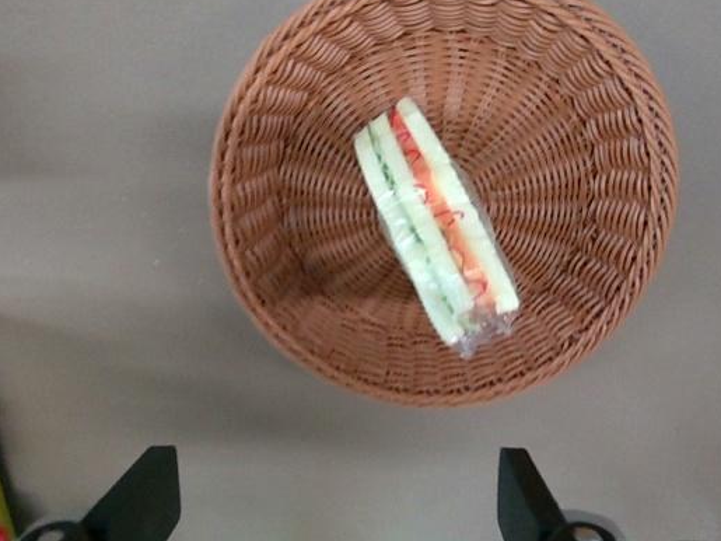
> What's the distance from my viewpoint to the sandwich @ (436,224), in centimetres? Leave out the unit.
30.5
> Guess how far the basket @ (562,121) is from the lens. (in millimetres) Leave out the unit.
353
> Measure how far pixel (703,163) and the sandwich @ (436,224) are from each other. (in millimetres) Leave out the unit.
215
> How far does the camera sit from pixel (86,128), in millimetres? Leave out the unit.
391
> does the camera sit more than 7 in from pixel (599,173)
yes
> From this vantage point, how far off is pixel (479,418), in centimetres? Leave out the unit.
47.0
